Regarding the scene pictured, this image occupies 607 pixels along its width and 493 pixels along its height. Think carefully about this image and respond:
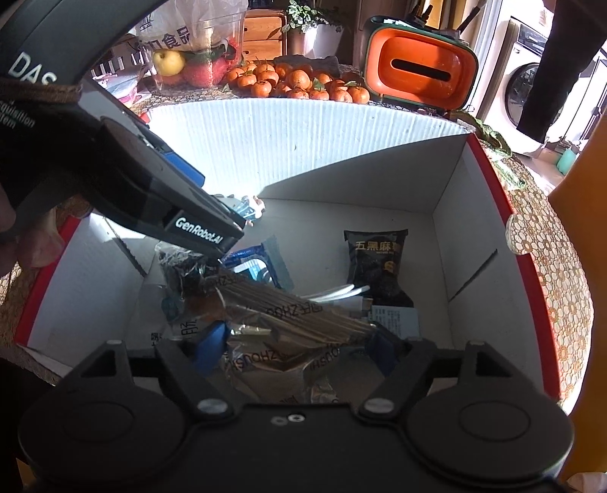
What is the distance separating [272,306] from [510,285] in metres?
0.14

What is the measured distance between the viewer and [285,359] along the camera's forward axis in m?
0.15

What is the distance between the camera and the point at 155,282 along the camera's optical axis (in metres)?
0.22

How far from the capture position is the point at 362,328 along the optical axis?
13.9cm

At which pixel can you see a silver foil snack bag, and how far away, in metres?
(280, 360), 0.152 metres

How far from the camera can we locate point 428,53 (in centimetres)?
31.6

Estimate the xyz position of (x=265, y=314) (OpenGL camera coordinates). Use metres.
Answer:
(-0.018, -0.031, -0.154)

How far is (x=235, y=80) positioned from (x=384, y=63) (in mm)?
265

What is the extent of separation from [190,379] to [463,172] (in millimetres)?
239

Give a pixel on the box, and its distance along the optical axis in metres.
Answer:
(311, 144), 0.223 metres

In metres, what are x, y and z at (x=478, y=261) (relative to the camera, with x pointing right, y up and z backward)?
(0.132, -0.002, -0.176)

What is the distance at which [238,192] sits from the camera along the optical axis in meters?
0.27

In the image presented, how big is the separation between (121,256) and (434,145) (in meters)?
0.27

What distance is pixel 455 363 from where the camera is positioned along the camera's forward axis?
0.08m

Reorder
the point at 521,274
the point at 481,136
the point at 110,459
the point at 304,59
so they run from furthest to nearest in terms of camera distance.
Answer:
the point at 304,59
the point at 481,136
the point at 521,274
the point at 110,459

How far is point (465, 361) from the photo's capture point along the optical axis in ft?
0.23

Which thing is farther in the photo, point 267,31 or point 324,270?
point 267,31

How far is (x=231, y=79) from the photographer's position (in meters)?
0.43

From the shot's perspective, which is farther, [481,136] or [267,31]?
[267,31]
